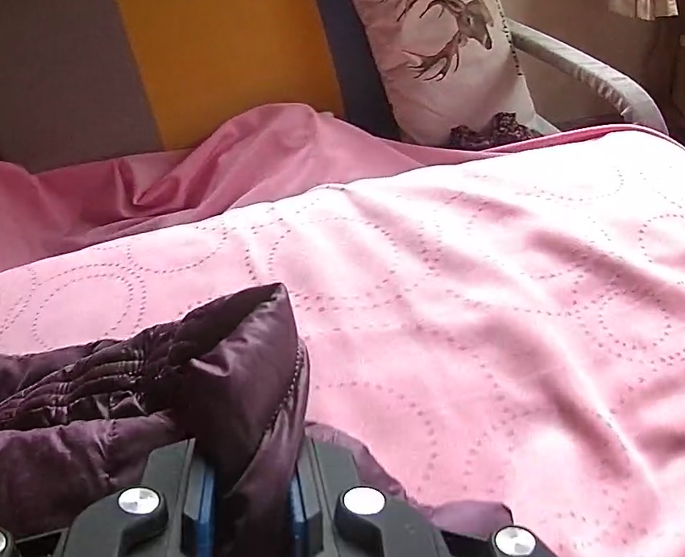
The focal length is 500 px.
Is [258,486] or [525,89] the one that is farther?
[525,89]

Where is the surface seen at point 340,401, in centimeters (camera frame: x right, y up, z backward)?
(0.0, -7.7, -30.8)

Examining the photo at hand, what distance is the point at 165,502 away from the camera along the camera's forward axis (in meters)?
0.07

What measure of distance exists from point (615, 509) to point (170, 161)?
954 millimetres

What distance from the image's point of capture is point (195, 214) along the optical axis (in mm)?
848

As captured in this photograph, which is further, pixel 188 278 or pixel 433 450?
pixel 188 278

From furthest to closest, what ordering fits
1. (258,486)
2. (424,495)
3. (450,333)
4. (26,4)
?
1. (26,4)
2. (450,333)
3. (424,495)
4. (258,486)

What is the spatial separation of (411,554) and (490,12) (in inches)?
40.16

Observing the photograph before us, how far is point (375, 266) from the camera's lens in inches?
15.49

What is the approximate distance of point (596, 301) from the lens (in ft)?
1.08

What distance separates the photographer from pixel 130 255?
0.46 metres

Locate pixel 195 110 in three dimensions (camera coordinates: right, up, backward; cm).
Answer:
(-29.0, 34.6, -94.3)

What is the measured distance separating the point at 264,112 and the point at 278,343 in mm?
878

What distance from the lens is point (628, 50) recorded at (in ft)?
4.41

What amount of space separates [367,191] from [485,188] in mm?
111

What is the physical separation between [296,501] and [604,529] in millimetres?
217

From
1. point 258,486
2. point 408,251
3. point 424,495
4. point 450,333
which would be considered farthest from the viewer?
point 408,251

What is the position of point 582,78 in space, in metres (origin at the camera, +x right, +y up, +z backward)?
(0.444, 0.348, -0.764)

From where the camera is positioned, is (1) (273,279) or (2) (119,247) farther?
(2) (119,247)

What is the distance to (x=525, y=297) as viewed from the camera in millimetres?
341

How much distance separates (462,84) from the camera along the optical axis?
0.88 m

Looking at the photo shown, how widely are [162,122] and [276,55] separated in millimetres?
273

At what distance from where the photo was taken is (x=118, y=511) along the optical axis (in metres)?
0.07
